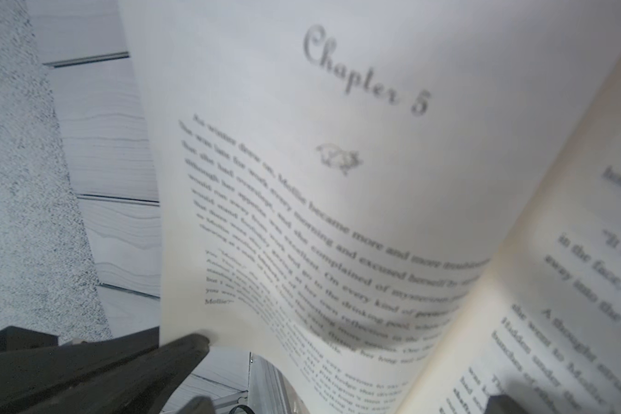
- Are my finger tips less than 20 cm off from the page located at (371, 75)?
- Yes
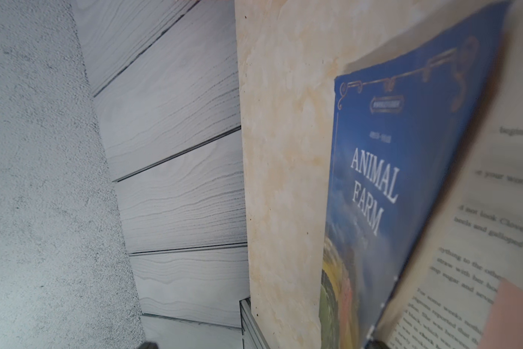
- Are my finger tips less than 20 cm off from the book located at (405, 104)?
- Yes
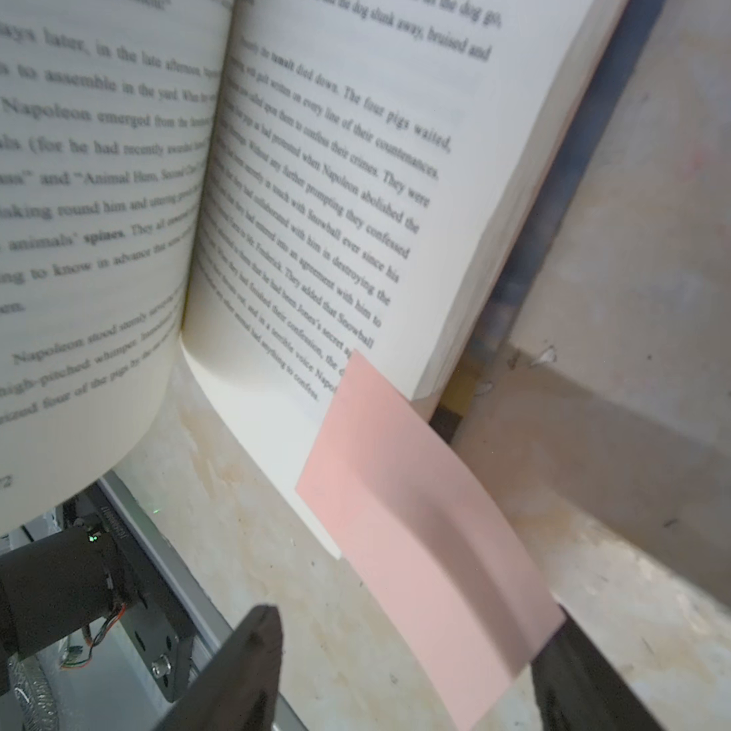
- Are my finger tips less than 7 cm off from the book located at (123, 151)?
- No
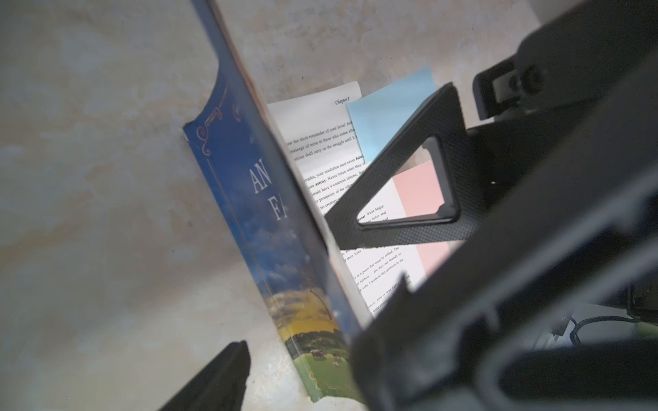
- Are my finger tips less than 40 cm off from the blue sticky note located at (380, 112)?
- Yes
